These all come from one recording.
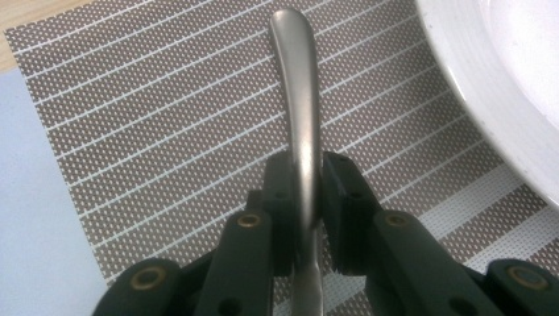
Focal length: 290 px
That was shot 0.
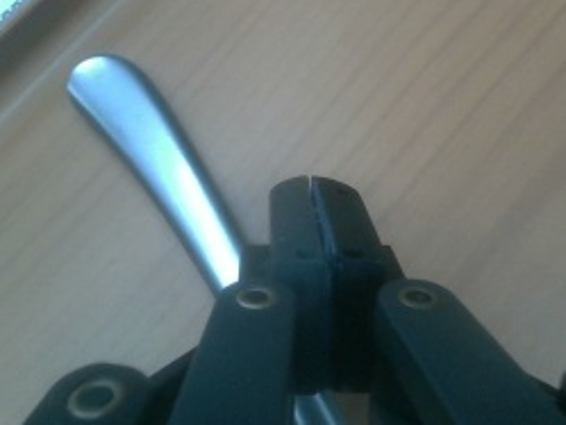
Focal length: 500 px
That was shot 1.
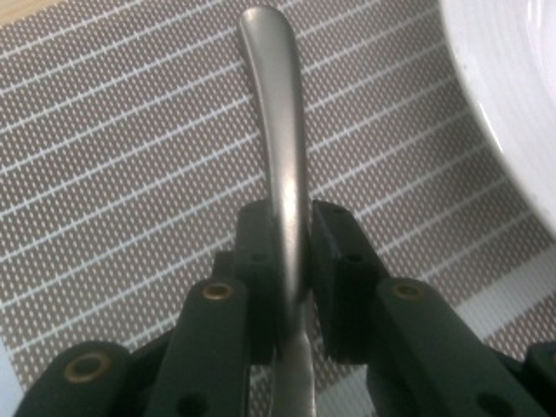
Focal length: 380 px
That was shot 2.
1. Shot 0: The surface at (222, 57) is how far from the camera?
About 122mm.
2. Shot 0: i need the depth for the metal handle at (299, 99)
103mm.
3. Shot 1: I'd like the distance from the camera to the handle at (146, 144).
117mm, roughly.
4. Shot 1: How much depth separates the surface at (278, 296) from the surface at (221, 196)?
Estimated 46mm.
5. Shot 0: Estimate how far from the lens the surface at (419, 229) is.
Somewhere near 64mm.
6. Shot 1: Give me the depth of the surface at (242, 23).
Around 129mm.
